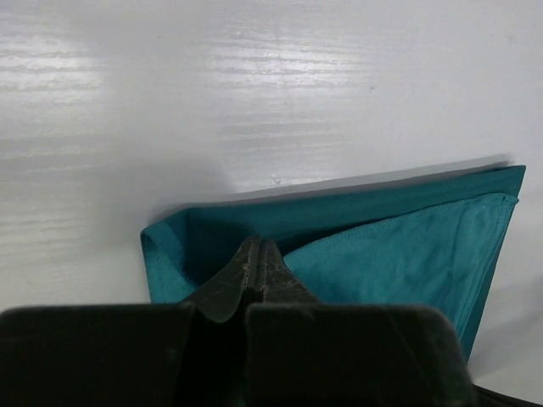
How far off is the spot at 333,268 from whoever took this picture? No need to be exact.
The camera depth at the spot at 333,268 is 20 cm.
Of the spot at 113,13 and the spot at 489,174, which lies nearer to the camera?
Between the spot at 489,174 and the spot at 113,13, the nearer to the camera turns out to be the spot at 113,13.
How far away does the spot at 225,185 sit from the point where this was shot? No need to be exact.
Seen from the camera, the spot at 225,185 lies at a depth of 16 cm.
